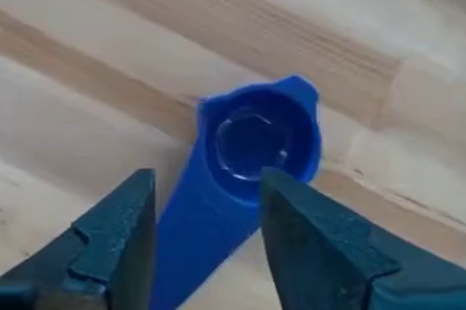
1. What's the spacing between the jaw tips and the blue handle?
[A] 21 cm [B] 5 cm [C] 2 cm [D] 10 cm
[D]
